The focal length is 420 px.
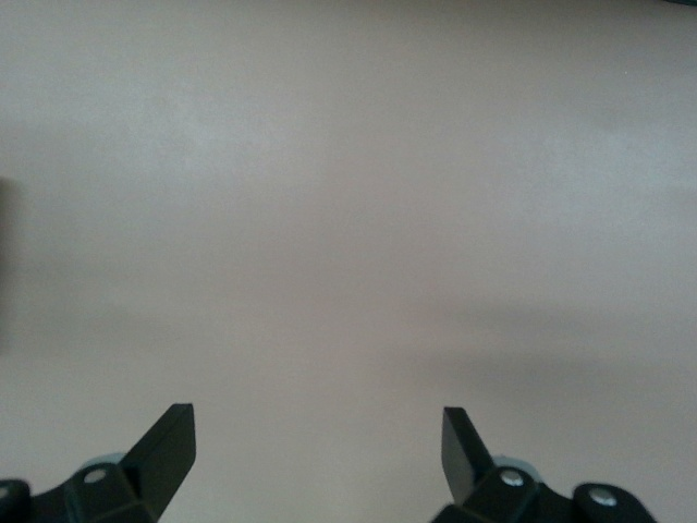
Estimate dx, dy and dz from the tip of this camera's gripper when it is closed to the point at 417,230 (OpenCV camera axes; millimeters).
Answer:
(98, -103, 391)

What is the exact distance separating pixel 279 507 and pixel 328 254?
378mm

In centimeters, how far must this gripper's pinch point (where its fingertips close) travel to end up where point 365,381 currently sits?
43.3

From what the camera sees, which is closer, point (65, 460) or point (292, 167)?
point (292, 167)

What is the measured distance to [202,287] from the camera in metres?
0.571

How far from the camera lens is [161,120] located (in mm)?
542

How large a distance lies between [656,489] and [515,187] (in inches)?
18.68

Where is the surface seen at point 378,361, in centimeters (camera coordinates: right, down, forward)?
(3.7, 13.4, 57.8)

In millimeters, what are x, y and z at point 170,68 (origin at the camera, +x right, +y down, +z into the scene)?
(-231, -249, 533)

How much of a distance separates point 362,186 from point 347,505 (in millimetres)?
454

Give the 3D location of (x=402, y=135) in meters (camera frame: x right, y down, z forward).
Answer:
(0.065, -0.163, 0.539)

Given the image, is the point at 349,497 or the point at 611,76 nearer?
the point at 611,76

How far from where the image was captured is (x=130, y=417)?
59.8 cm

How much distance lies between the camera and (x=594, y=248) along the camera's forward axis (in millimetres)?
552

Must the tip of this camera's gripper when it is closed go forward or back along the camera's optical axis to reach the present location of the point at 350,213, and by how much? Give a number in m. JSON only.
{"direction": "forward", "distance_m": 0.389}

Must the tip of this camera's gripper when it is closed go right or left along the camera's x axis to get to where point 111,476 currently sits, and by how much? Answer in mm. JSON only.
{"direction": "left", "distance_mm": 50}

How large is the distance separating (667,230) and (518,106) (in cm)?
25.5

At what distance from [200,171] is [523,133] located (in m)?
0.419

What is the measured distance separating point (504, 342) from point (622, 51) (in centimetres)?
39.6

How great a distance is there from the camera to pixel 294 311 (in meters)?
0.572

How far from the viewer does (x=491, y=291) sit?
563 mm

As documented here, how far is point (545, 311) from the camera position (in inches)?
22.24

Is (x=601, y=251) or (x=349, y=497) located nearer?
(x=601, y=251)

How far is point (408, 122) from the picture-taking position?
53.6 centimetres

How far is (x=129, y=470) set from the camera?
11.3 centimetres
